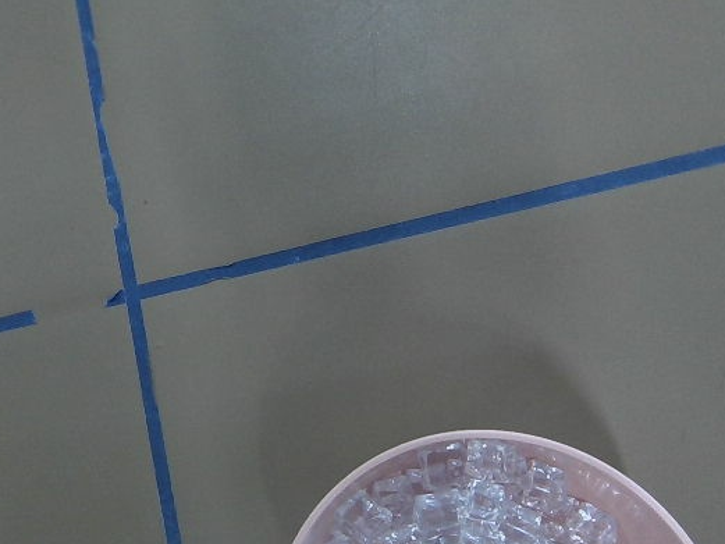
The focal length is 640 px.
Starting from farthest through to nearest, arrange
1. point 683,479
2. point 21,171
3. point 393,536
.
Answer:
point 21,171 > point 683,479 > point 393,536

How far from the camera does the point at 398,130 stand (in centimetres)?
40.7

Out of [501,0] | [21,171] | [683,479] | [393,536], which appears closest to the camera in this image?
[393,536]

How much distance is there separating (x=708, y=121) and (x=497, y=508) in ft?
0.830

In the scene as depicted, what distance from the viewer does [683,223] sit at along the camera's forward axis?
0.382 meters

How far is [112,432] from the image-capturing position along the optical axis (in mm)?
416

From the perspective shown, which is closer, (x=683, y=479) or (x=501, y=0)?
(x=683, y=479)

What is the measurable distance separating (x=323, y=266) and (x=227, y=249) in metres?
0.065

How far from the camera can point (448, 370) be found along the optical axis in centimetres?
39.2

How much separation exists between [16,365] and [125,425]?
9.0 centimetres

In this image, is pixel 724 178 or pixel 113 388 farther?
pixel 113 388

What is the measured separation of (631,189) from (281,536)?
0.980 feet

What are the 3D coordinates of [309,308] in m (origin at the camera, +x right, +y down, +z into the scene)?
(-0.034, 0.023, 0.406)

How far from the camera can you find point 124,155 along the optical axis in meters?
0.429

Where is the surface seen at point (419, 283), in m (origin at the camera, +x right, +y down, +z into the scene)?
(0.035, 0.007, 0.398)

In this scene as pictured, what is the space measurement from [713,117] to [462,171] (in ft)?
0.479

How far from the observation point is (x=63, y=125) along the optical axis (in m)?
0.437

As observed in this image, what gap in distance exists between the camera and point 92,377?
0.420 m

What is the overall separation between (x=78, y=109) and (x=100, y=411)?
0.676 ft

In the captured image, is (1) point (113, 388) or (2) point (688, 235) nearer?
(2) point (688, 235)

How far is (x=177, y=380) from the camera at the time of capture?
16.26 inches

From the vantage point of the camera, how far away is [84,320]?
42.4 centimetres

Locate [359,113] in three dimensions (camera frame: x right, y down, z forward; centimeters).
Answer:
(-0.2, -10.1, 41.1)
